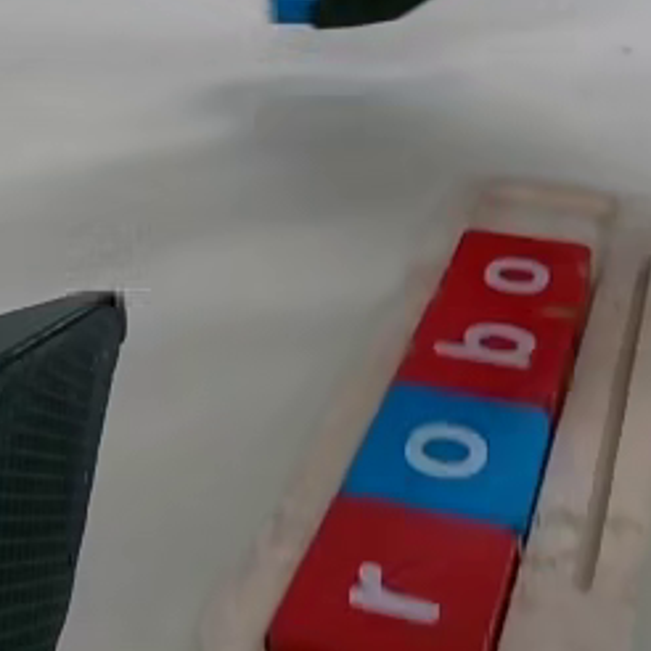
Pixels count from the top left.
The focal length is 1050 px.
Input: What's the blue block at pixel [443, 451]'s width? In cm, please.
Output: approximately 3 cm
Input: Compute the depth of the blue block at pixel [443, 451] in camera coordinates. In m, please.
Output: approximately 0.18 m
